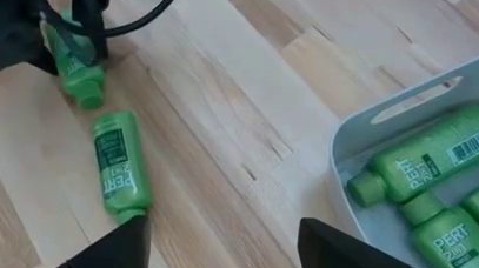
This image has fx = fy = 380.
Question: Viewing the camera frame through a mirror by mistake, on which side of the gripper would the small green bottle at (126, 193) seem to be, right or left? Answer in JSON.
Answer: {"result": "right"}

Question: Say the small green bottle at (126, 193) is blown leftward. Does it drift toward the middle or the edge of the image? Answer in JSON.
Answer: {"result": "the edge"}

